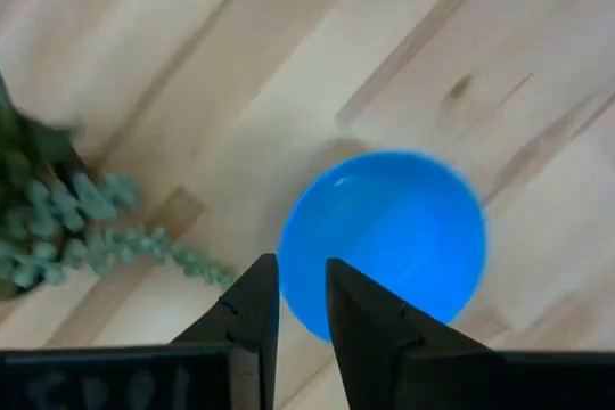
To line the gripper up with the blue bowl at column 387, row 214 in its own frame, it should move 6.8 cm to the right and 3.6 cm down.
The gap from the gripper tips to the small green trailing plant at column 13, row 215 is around 13.8 cm.
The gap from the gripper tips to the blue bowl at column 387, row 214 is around 16.1 cm.
